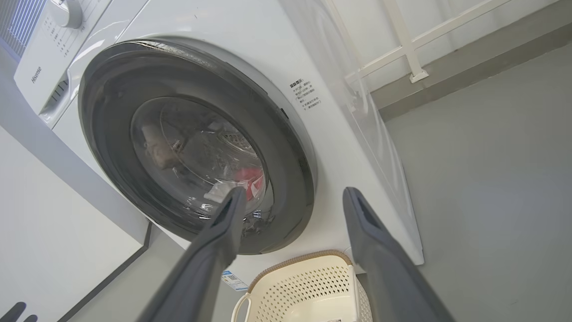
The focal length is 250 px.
The depth at the spot at pixel column 557, row 161 is 0.500 metres.
Of the spot at pixel column 307, row 43 and the spot at pixel column 482, row 160, nearest the camera position is the spot at pixel column 307, row 43.
For the spot at pixel column 382, row 191 versus the spot at pixel column 169, row 161, the deeper object is the spot at pixel column 169, row 161.
The camera is separated from the spot at pixel column 246, row 258 by 0.619 metres.
